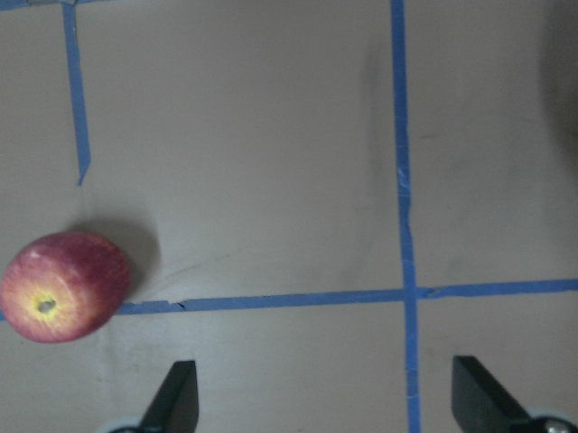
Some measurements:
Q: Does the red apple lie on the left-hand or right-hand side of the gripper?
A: left
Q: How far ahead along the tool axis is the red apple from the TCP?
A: 11.3 cm
